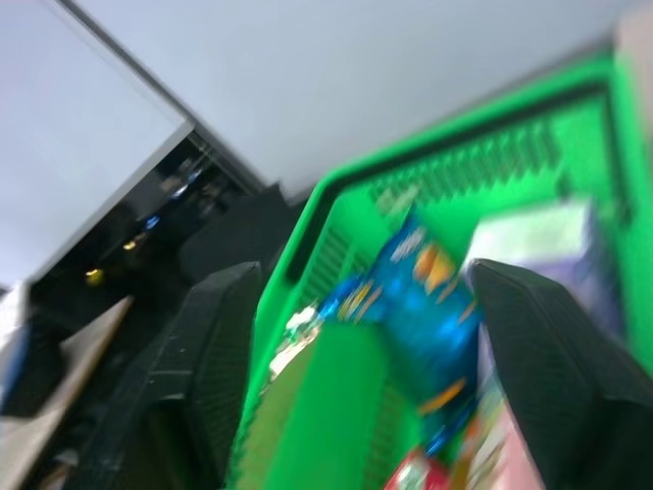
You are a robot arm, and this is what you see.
Prompt: Depth estimate for the blue bag at column 417, row 307, please. Use mm. Answer in a sentence.
Response: I'd say 324mm.

Prompt: Depth estimate for the pale box at column 536, row 246, please. Use mm. Answer in a sentence.
Response: I'd say 289mm.

Prompt: Depth estimate for the spot at pixel column 460, row 280, please. Use mm. Answer in a sentence.
Response: I'd say 325mm.

Prompt: Depth estimate for the spot at pixel column 498, row 216, please. Use mm. Answer in a sentence.
Response: I'd say 343mm.

Prompt: Depth estimate for the spot at pixel column 478, row 143, please. Use mm. Answer in a sentence.
Response: I'd say 321mm.

Prompt: Depth estimate for the spot at pixel column 384, row 428, please. Use mm. Answer in a sentence.
Response: I'd say 327mm.

Prompt: Which of the spot at pixel column 232, row 131 or the spot at pixel column 446, row 443 is the shorter distance from the camera? Tell me briefly.
Response: the spot at pixel column 446, row 443

Prompt: Find the depth of the spot at pixel column 439, row 400. Use mm. Answer in a sentence.
Response: The spot at pixel column 439, row 400 sits about 303mm away.

